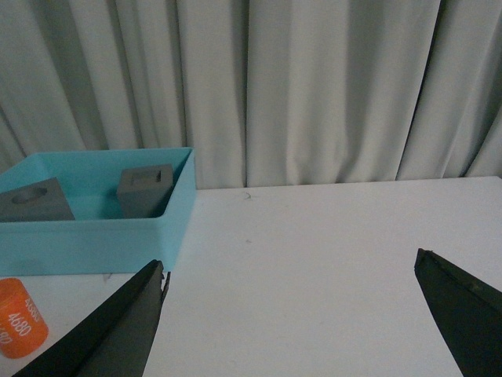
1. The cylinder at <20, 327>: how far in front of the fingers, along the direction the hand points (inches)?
5.6 in
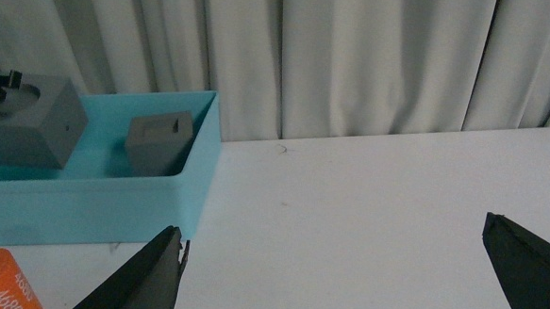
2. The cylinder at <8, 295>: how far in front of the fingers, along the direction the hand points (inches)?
5.7 in
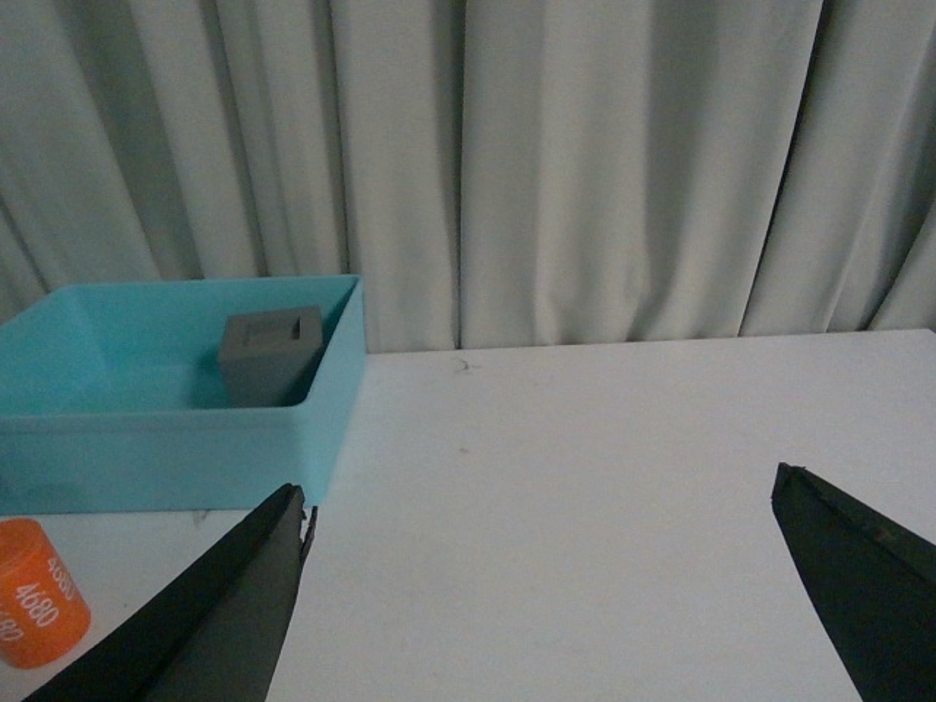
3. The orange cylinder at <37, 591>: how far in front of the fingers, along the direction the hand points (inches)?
5.7 in
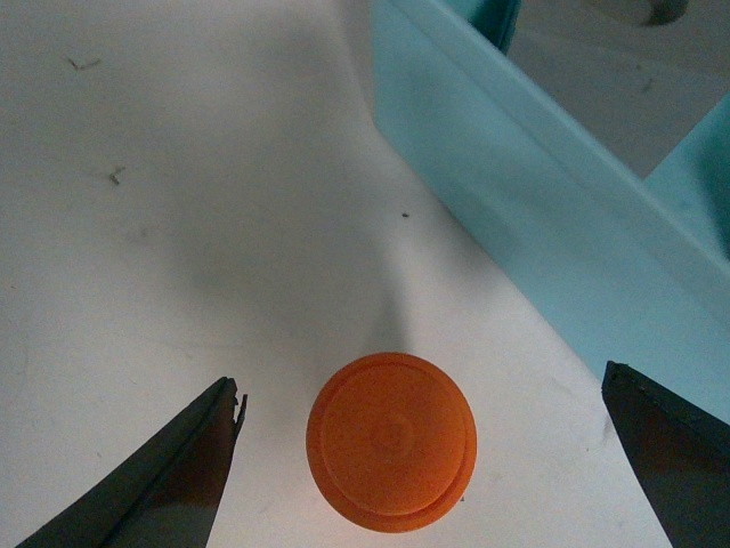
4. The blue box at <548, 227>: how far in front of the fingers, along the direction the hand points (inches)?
3.4 in
